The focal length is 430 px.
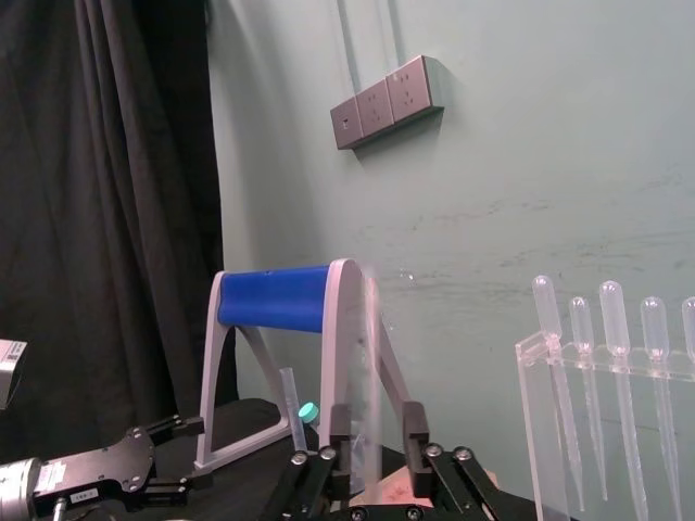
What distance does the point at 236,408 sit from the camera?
839mm

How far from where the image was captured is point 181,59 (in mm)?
1229

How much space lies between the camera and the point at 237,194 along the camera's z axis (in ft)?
4.567

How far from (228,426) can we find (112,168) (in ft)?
2.245

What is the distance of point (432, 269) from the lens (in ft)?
2.706

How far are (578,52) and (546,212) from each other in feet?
0.714

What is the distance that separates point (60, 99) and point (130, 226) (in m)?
0.425

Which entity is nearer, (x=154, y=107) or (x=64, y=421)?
(x=154, y=107)

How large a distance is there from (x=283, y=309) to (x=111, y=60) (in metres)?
0.845

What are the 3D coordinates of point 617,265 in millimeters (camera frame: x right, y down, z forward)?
(359, -3, 574)

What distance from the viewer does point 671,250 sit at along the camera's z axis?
524mm

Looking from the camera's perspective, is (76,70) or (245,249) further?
(245,249)

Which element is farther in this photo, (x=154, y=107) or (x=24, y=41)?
(x=24, y=41)

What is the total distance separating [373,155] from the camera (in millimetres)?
894

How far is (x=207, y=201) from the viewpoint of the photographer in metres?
1.251

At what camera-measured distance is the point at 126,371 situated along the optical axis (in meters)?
1.090

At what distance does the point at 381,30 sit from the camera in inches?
32.08

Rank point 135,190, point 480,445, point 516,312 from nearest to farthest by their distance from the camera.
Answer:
point 516,312
point 480,445
point 135,190

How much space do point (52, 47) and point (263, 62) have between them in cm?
54.0

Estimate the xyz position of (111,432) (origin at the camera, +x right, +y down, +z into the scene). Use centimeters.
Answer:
(-62.0, 42.7, 109.4)

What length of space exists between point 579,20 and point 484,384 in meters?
0.584

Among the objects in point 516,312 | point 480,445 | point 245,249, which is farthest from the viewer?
point 245,249

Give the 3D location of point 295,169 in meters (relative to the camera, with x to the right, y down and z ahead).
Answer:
(-0.146, -0.255, 1.118)
